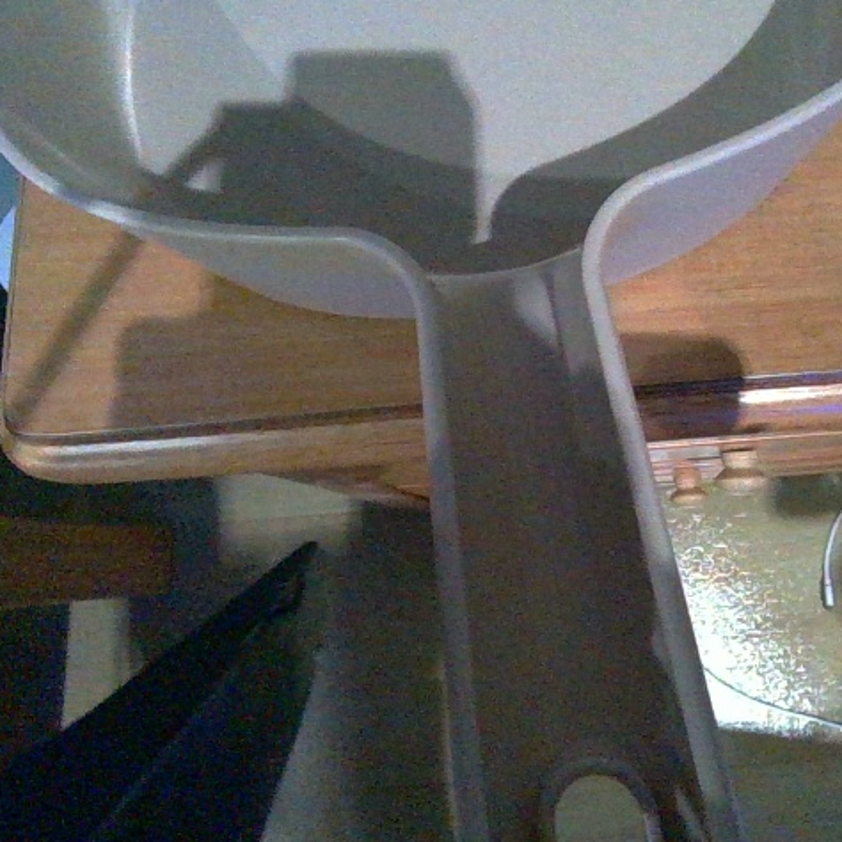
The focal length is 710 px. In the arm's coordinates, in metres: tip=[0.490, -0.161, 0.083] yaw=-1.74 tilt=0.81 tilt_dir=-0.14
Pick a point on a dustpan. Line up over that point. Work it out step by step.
Dustpan: at (400, 98)
Where the gripper would land: (586, 574)
Gap right in the picture: about -0.046 m
Gap up in the picture: about 0.131 m
Picture right, in the arm's axes = (cos(yaw), sin(yaw)) = (cos(-1.74), sin(-1.74)) = (-0.168, -0.986)
Picture up, in the arm's axes = (-sin(yaw), cos(yaw)) = (0.986, -0.168)
Move = gap right * picture right + gap up * picture up = -0.046 * (-0.168, -0.986) + 0.131 * (0.986, -0.168) = (0.137, 0.023) m
New position = tip + move = (0.490, -0.161) + (0.137, 0.023) = (0.627, -0.138) m
Length of the move = sqrt(0.137^2 + 0.023^2) = 0.139 m
Lined up before moving (within 0.02 m)? 0.139 >= 0.02, so no
